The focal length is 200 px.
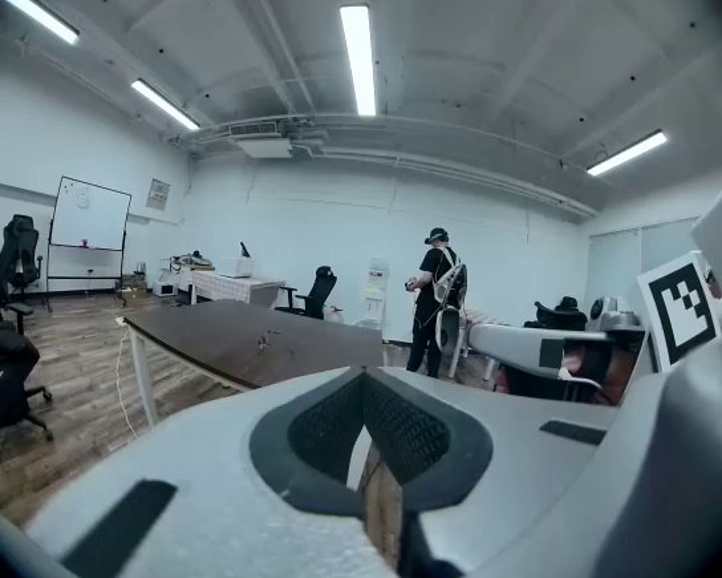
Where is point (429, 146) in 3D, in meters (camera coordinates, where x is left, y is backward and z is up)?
(-1.084, -2.602, 2.209)

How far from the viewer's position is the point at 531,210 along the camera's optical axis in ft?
9.031

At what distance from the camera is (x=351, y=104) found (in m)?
2.288

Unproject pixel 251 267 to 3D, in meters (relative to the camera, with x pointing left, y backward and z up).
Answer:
(1.608, -2.728, 0.288)

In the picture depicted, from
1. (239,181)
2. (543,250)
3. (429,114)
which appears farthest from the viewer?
(239,181)

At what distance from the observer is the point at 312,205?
121.53 inches

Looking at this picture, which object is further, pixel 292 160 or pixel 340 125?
pixel 292 160

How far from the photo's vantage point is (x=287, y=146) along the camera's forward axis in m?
2.549

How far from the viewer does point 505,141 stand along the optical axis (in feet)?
7.337

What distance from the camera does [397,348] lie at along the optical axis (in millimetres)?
3025

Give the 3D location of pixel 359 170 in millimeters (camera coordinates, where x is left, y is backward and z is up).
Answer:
(35, -2993, 1959)

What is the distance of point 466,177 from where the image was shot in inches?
96.95

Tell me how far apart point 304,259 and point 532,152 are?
4.246 meters

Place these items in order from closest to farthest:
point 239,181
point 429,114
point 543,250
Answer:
point 429,114 → point 543,250 → point 239,181

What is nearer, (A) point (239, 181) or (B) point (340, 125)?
(B) point (340, 125)

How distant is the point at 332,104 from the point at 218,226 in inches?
117.77

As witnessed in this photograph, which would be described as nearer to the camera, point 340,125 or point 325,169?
point 340,125

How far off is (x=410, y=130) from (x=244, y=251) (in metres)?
3.180

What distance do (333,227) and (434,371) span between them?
2454 millimetres

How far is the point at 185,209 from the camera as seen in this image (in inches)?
130.65

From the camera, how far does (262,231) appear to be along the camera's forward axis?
318.7 cm

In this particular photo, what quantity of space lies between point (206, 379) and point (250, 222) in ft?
8.877

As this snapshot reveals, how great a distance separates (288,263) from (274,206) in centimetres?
106.1
